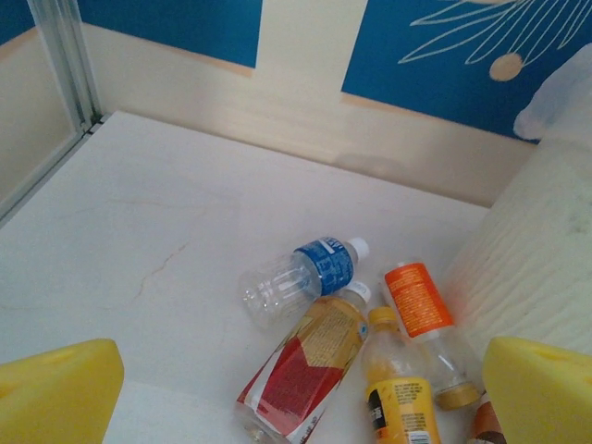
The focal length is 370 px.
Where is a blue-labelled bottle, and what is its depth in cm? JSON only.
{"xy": [301, 278], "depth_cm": 37.8}
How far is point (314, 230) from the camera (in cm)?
50.3
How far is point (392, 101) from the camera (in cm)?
50.6
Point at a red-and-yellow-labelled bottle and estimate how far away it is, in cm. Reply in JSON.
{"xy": [305, 365], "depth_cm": 31.6}
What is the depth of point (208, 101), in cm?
55.9
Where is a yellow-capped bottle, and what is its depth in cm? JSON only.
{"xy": [393, 402], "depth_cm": 31.8}
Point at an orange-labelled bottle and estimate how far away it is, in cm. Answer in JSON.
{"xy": [418, 300], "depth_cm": 38.9}
